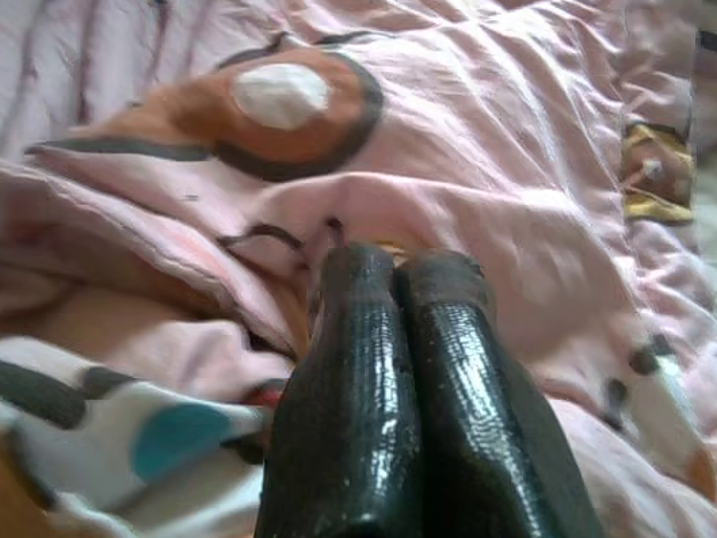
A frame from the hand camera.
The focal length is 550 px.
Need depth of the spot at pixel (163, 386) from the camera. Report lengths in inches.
I'd say 6.3 in.

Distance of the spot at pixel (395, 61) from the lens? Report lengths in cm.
Its depth is about 28.3 cm.

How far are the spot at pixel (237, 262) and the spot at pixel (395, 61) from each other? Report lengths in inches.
approx 5.5 in

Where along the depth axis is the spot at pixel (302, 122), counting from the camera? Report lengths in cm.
It's roughly 25.1 cm from the lens.

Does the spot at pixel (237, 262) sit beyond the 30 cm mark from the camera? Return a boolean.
False

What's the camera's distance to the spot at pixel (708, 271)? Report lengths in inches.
About 12.3 in.

